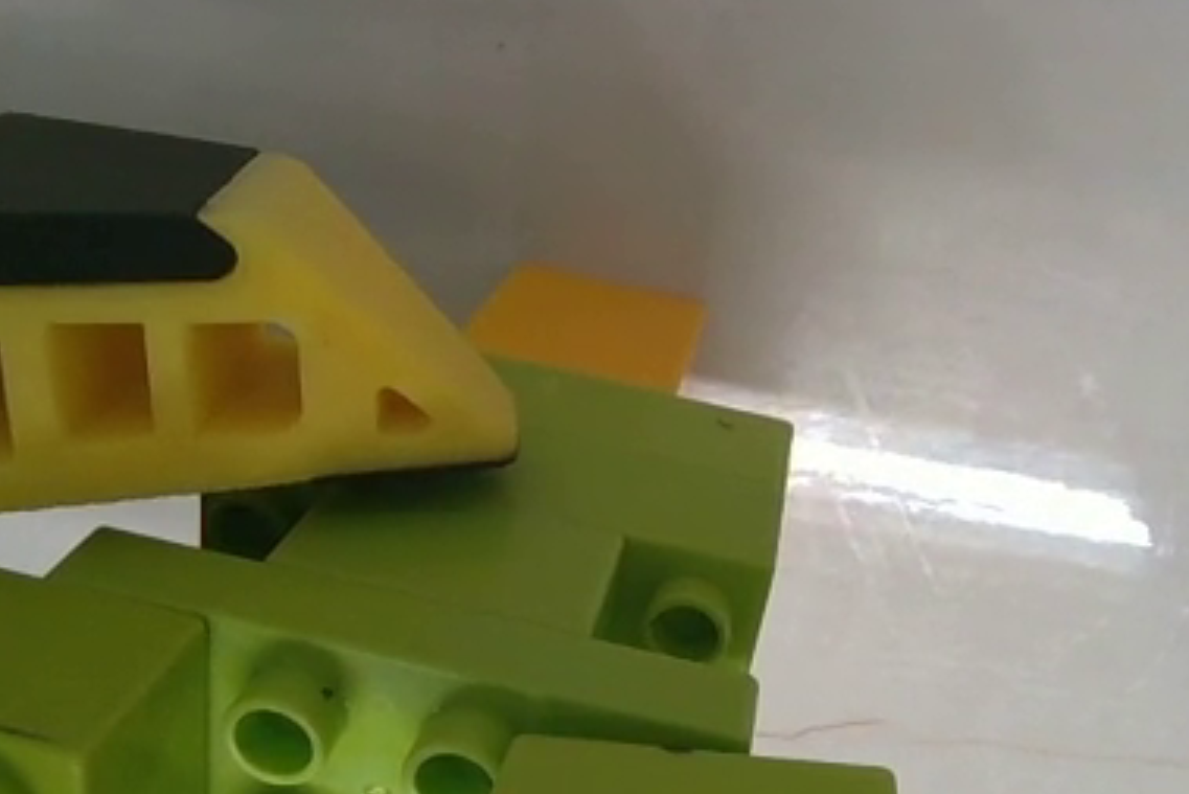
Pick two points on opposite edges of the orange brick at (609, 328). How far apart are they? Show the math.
Actual span ≈ 3.3 cm
Edges: (484, 301), (695, 348)
Span in the image = sqrt((695 - 484)^2 + (348 - 301)^2) = 216 px
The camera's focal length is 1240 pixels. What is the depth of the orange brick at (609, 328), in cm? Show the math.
Depth = focal length * actual span / span in the image = 1240 * 3.3 / 216 = 18.9 cm
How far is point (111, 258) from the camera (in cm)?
10.0
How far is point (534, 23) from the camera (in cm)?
18.3
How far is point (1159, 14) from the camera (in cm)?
17.0
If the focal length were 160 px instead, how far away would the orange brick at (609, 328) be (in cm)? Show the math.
Depth = focal length * actual span / span in the image = 160 * 3.3 / 216 = 2.4 cm
